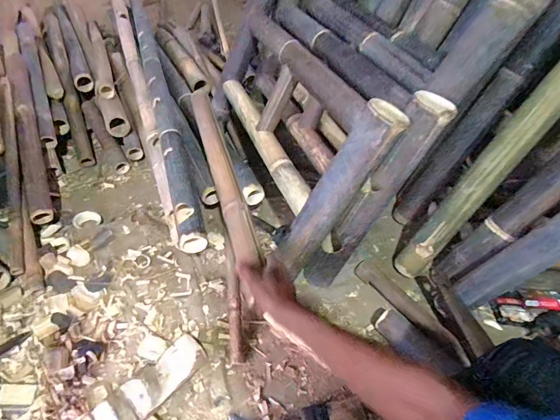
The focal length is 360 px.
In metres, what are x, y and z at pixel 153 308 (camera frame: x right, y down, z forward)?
(-0.287, 0.221, 0.777)

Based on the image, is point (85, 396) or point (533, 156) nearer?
point (85, 396)

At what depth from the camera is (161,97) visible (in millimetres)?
1077

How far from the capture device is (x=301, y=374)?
722 mm

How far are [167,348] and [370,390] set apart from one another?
43.7 centimetres

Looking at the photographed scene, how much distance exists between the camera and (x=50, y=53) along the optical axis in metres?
1.280

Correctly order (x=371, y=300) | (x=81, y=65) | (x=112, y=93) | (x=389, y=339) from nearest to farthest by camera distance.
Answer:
(x=389, y=339) → (x=371, y=300) → (x=112, y=93) → (x=81, y=65)

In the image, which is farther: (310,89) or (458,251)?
(458,251)

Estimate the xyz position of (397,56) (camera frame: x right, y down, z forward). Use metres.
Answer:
(0.242, -0.320, 0.771)

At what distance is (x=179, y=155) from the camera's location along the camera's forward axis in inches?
35.20

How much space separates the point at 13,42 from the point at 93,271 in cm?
95.0

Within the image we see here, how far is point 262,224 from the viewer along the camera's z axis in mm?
993

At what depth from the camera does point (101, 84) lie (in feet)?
3.649

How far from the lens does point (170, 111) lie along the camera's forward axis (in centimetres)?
106.8

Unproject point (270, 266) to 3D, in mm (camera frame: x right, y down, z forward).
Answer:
(-17, 96, 598)

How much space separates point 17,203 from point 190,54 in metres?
0.876

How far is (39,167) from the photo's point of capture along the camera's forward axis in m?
0.907

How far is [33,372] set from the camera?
63.9 cm

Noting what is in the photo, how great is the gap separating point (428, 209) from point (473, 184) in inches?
8.47

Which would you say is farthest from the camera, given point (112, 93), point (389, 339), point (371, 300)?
point (112, 93)

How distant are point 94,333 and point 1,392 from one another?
0.587 ft

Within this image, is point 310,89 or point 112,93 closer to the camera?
point 310,89

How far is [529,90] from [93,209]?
3.540 ft
